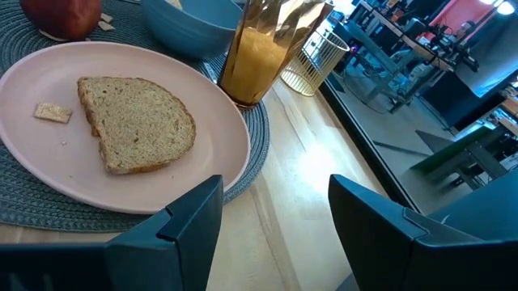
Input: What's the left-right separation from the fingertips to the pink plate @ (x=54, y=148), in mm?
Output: left 152 mm
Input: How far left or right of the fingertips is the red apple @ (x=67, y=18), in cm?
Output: left 19.9 cm
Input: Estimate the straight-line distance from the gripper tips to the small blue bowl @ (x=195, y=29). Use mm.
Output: 275 mm
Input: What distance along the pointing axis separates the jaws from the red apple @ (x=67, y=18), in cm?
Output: 18.7 cm
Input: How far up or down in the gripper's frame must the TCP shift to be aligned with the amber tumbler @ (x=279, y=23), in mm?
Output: up 79 mm
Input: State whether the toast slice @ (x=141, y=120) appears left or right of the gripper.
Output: left
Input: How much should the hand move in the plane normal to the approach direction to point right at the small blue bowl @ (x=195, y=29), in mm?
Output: left 87 mm; up 75 mm
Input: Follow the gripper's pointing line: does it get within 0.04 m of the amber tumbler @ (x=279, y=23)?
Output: no
